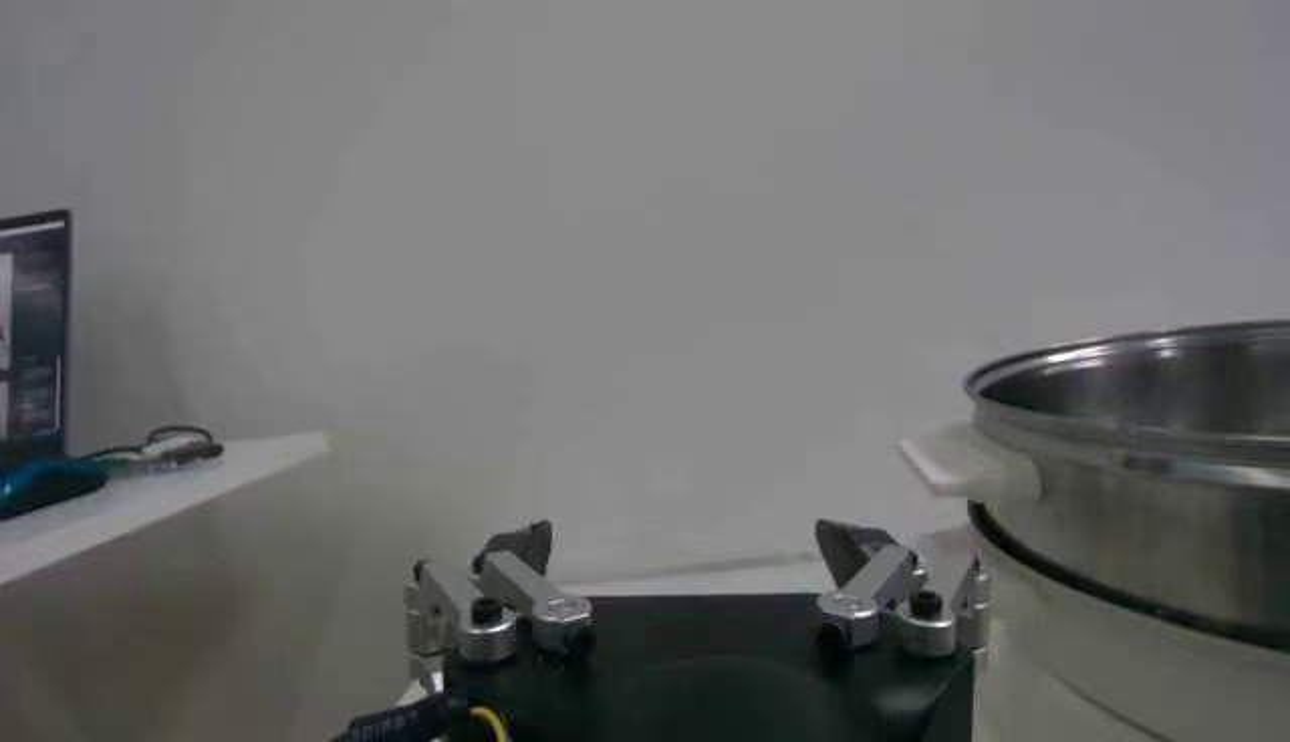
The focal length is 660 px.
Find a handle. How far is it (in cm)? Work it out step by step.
Pixel: (964, 466)
Edge pixels: (899, 449), (1036, 473)
Size in pixels = √((1036 − 899)² + (473 − 449)²) = 139 px
Real size ≈ 7.0 cm
Distance = focal length × real size / size in pixels = 660 × 7.0 / 139 = 33.2 cm
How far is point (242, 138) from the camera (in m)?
0.699
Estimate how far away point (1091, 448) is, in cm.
25.8
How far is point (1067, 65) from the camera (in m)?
0.599
